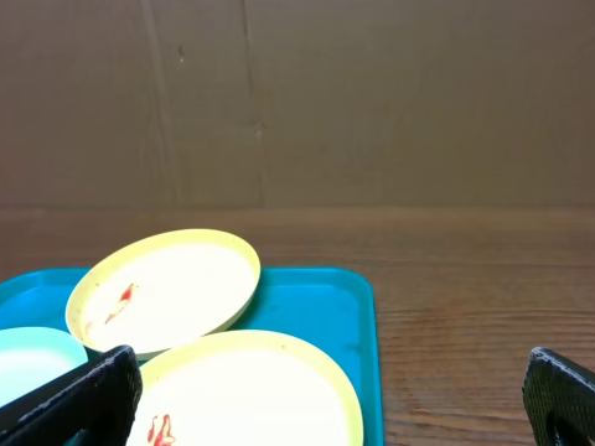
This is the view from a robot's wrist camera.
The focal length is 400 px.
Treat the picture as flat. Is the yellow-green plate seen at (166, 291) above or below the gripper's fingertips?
above

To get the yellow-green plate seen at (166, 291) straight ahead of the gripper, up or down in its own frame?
down

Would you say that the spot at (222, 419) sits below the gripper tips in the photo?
yes

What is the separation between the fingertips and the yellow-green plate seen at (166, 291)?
14.7 in

